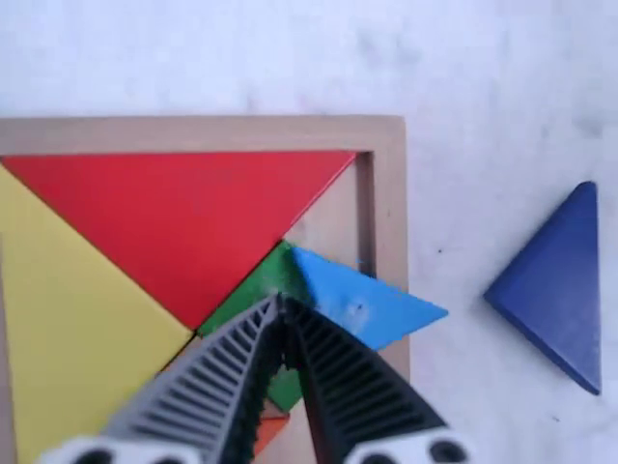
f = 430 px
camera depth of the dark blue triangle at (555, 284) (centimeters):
13.0
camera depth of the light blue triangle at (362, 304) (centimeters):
11.8
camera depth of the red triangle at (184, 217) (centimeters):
12.0
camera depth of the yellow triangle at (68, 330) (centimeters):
11.9
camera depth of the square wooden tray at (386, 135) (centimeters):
12.4
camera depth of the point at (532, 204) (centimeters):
13.7
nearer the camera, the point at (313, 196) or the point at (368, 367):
point at (368, 367)
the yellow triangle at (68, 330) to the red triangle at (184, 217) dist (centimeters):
4.4
